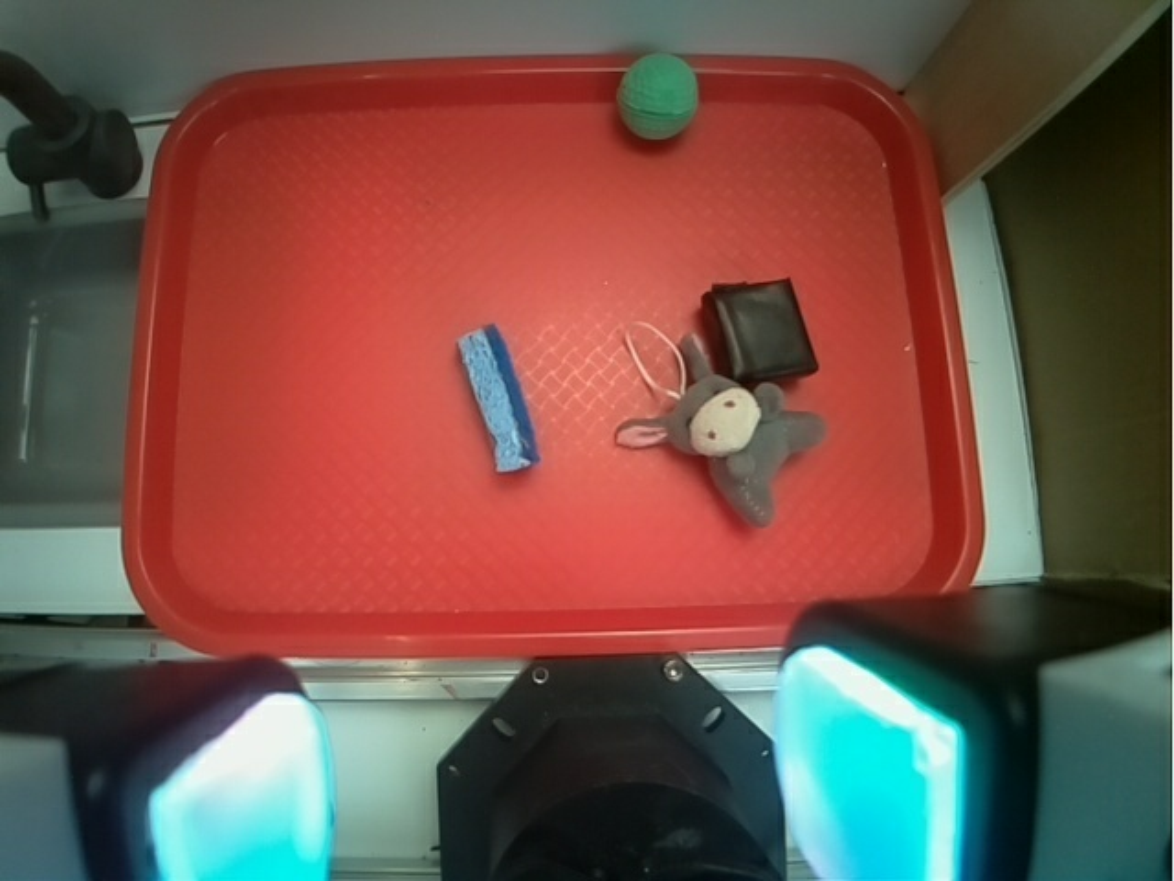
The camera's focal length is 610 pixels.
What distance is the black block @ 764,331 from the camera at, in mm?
Roughly 274 millimeters from the viewpoint.
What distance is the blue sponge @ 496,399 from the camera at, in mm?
Roughly 272 millimeters from the viewpoint.
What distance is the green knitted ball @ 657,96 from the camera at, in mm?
Roughly 288 millimeters from the viewpoint.
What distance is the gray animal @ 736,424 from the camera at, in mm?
Roughly 258 millimeters from the viewpoint.
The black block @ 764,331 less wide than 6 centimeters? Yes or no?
Yes
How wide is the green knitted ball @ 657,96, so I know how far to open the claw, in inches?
It measures about 1.6 inches.
